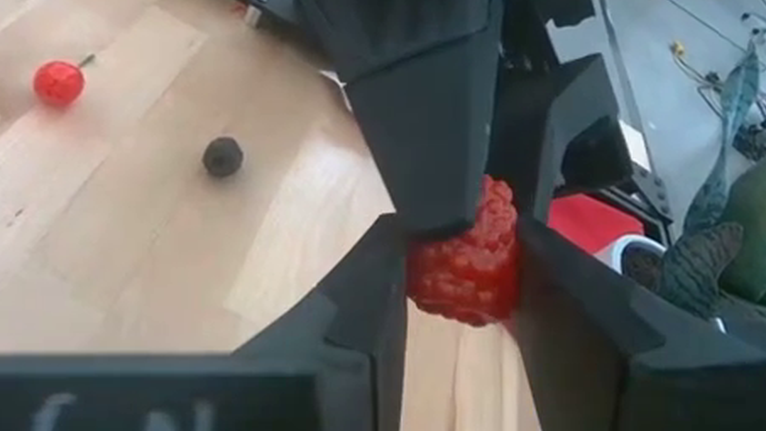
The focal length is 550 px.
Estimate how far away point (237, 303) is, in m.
0.290
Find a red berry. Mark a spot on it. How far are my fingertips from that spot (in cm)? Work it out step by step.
Where the fingertips would meet: at (445, 241), depth ≈ 10.9 cm
Red berry: at (58, 80), depth ≈ 29.8 cm
Forward = object depth − fingertip depth = 29.8 − 10.9 = 18.9 cm
Right of the fingertips ≈ -19.4 cm
Down from the fingertips ≈ -5.6 cm
Total distance = √(forward² + right² + down²) = √(18.9² + (-19.4)² + (-5.6)²) = 27.7 cm
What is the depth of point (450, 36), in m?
0.115
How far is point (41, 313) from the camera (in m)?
0.242
